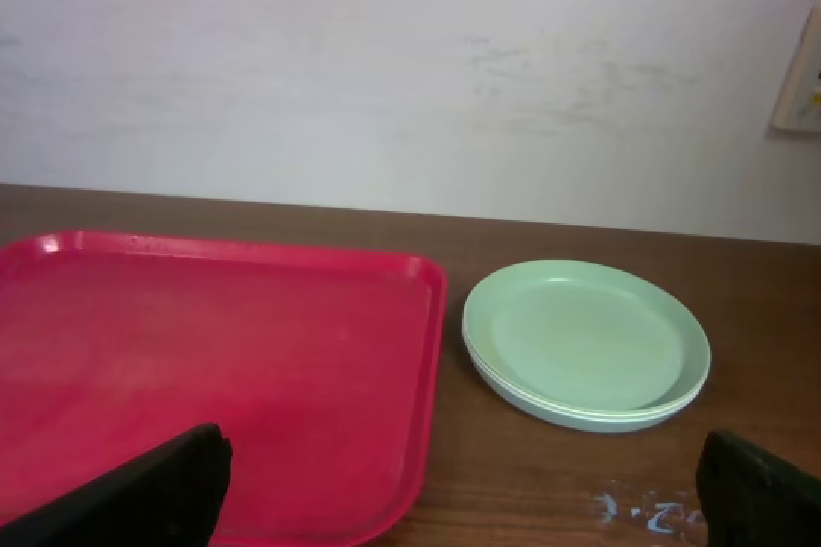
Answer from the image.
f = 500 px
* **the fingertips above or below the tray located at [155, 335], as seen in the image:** Below
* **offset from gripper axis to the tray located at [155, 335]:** Left 9.4 in, then down 5.2 in
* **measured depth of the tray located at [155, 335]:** 14.9 in
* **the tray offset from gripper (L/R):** Left 9.4 in
